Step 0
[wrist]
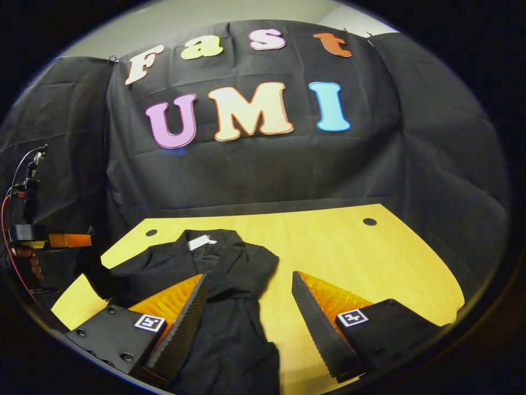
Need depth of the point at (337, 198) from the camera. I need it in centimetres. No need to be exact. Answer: 86
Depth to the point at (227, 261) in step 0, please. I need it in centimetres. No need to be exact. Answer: 42
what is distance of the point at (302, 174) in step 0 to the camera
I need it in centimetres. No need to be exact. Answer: 83
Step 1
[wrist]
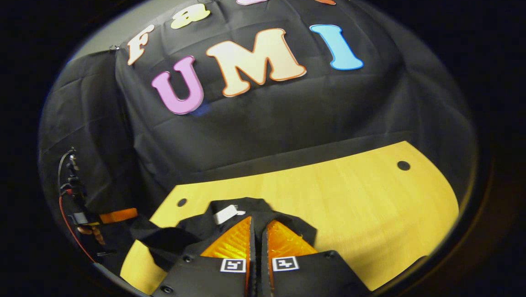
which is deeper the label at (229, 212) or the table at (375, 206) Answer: label
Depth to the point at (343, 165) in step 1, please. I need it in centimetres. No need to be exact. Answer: 46
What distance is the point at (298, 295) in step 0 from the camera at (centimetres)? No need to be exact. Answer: 12
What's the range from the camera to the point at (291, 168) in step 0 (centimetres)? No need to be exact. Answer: 82
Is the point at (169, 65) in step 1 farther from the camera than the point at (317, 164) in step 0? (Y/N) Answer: N
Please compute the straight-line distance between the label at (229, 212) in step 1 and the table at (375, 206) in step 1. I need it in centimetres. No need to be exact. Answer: 41
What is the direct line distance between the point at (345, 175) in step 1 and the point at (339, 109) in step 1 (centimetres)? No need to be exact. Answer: 34
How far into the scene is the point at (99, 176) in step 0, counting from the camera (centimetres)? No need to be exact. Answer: 71
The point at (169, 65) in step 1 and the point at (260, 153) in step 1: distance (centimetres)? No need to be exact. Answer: 69
